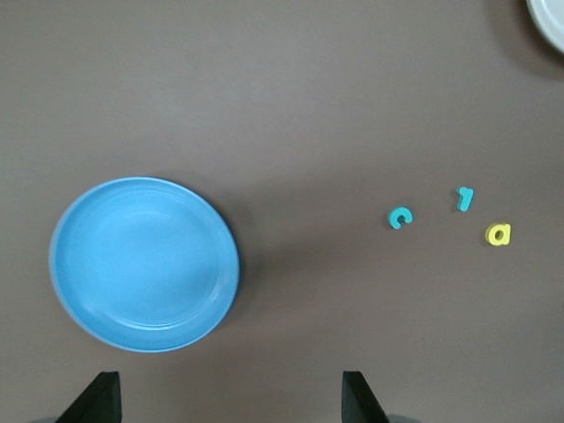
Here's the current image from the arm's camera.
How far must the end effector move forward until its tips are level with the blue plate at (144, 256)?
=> 25.7 cm ahead.
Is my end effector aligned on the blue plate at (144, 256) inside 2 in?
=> no
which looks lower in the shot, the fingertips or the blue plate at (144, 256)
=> In the shot, the fingertips appear lower than the blue plate at (144, 256).
